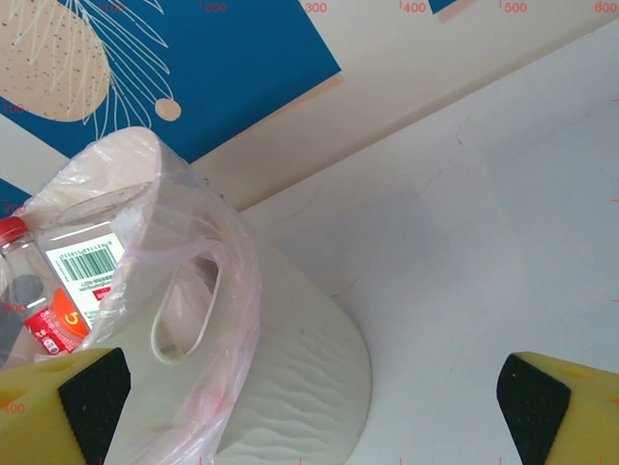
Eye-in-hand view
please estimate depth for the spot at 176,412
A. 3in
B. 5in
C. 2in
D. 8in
D. 8in
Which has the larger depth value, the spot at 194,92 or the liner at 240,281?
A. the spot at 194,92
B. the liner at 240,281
A. the spot at 194,92
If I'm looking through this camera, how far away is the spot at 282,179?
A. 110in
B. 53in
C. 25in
C. 25in
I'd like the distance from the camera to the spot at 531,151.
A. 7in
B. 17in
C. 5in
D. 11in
B. 17in
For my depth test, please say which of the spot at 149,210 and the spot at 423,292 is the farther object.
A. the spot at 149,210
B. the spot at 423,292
B. the spot at 423,292
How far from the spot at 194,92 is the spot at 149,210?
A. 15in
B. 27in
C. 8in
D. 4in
A. 15in
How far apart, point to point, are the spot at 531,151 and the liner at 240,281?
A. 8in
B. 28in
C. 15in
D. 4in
C. 15in
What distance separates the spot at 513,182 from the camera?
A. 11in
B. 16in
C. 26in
B. 16in
